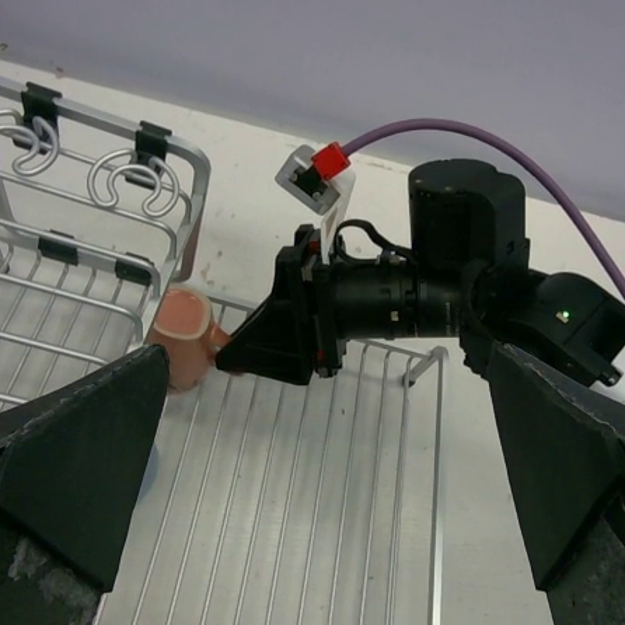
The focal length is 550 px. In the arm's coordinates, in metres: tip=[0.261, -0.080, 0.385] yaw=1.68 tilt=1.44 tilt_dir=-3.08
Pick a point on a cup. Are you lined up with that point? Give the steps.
Cup: at (184, 327)
Where the gripper would land if lowered vertically: (195, 565)
Error right in the picture ≈ -0.041 m
Error up in the picture ≈ 0.140 m
Picture right, in the arm's axes = (cos(yaw), sin(yaw)) = (cos(1.68), sin(1.68)) = (-0.109, 0.994)
Picture up, in the arm's axes = (-sin(yaw), cos(yaw)) = (-0.994, -0.109)
Move = error right × picture right + error up × picture up = -0.041 × (-0.109, 0.994) + 0.140 × (-0.994, -0.109) = (-0.135, -0.056) m
Target = tip + move = (0.261, -0.080) + (-0.135, -0.056) = (0.126, -0.136) m
Length of the move = √((-0.135)² + (-0.056)²) = 0.146 m
Lined up (within 0.02 m)? 0.146 ≥ 0.02, so no
